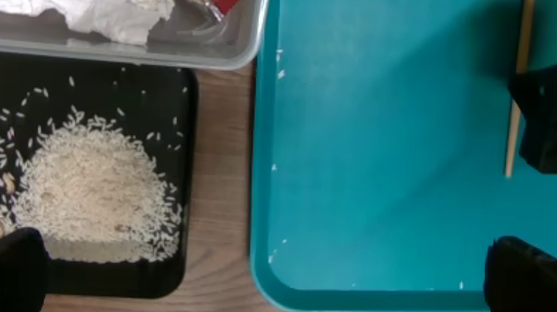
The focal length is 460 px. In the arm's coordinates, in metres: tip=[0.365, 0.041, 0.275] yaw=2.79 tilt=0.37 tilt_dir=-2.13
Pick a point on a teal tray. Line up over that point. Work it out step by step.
Teal tray: pixel (385, 198)
Where the gripper would land: (240, 101)
Offset right in the picture ≈ 0.123 m
Offset up in the picture ≈ -0.084 m
Picture right, in the arm's axes = (cos(yaw), sin(yaw)) = (cos(2.79), sin(2.79)) = (-0.939, 0.344)
Picture up, in the arm's axes = (-sin(yaw), cos(yaw)) = (-0.344, -0.939)
Move = offset right * picture right + offset up * picture up = 0.123 * (-0.939, 0.344) + (-0.084) * (-0.344, -0.939) = (-0.087, 0.121) m
New position = tip + move = (0.365, 0.041) + (-0.087, 0.121) = (0.278, 0.162) m
Length of the move = sqrt((-0.087)^2 + 0.121^2) = 0.149 m
Already lined up (within 0.02 m)? 0.149 >= 0.02, so no
